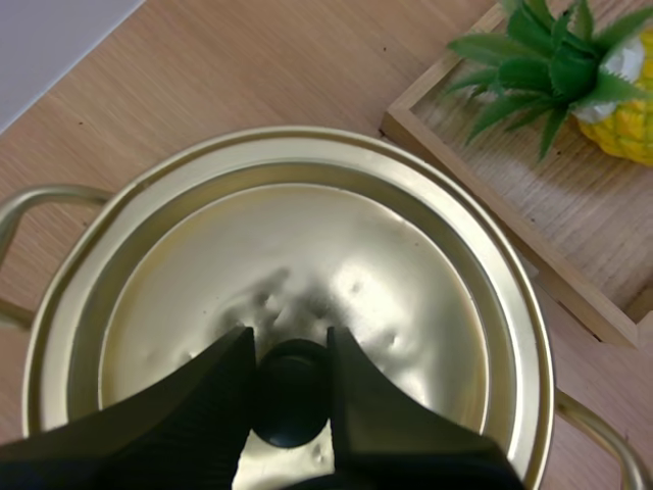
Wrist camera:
Q1. What's the depth to the gold lid at x=346, y=255?
A1. approx. 5.6 inches

Q2. Could you estimate how far the point at x=454, y=359 is from the camera?
A2. approx. 5.4 inches

Q3. Does the point at x=387, y=46 fall at a range of less than 3.6 inches from the camera?
A3. no

Q4. Compute the depth of the point at x=32, y=238 in camera coordinates.
A4. approx. 8.3 inches

Q5. In terms of distance to the camera, which is greater: the point at x=403, y=109 or the point at x=430, y=281?
A5. the point at x=403, y=109

Q6. Camera-to-point at x=612, y=293 range?
A6. approx. 7.7 inches

Q7. For this image, is the point at x=122, y=153 less than 15 inches away from the camera?
A7. yes

